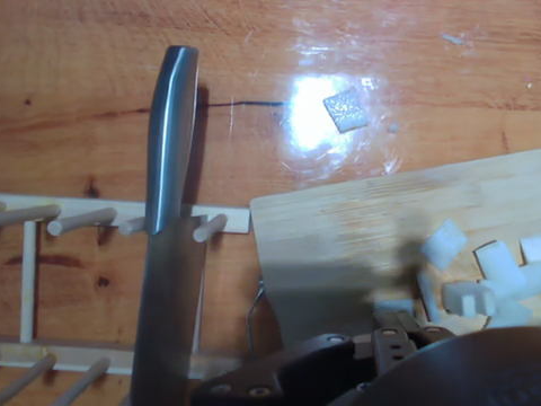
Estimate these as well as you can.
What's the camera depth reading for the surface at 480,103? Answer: approximately 40.4 cm
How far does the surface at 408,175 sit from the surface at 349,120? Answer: approximately 6.5 cm
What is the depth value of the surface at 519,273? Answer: approximately 37.9 cm
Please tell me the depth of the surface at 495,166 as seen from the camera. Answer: approximately 38.9 cm
